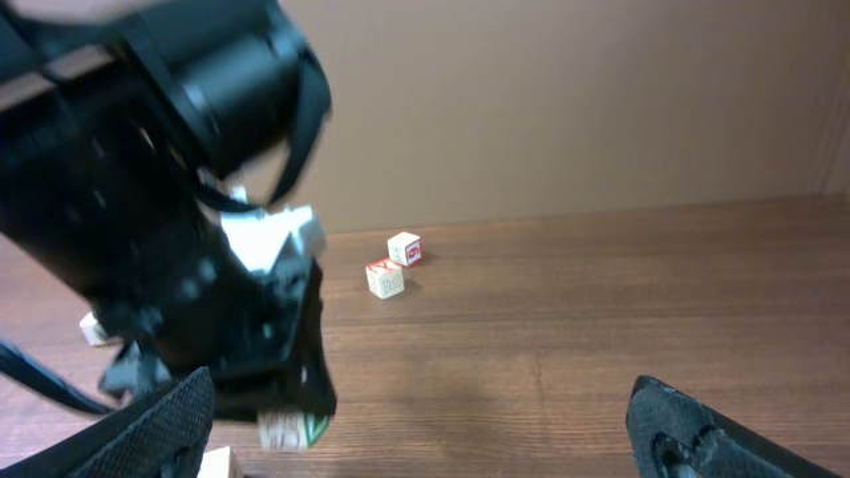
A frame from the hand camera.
Find the depth of the wooden cube near 405,243.
roughly 52.2 cm
how far ahead along the gripper direction is the pale block near 385,276
roughly 33.4 cm
Where is the pale block near 385,276 left-right relative to the gripper fingers, and how far?
4.0 cm left
Relative to the TCP, is the wooden cube near 405,243 off to the right? Reply YES or NO.
NO
